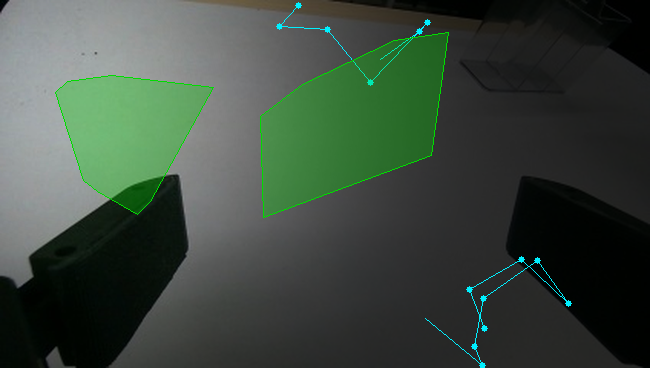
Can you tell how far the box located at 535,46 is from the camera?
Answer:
33.7 centimeters.
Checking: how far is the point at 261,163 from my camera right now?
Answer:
Maybe 21.5 centimeters.
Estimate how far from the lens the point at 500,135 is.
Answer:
The camera is 30.4 centimeters from the point at 500,135.
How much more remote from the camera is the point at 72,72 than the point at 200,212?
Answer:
That's about 4.6 centimeters.
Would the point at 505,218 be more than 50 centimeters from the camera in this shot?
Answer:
No
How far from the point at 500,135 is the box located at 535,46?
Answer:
Estimated: 11.5 centimeters.
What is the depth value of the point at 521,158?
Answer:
28.9 centimeters, roughly.
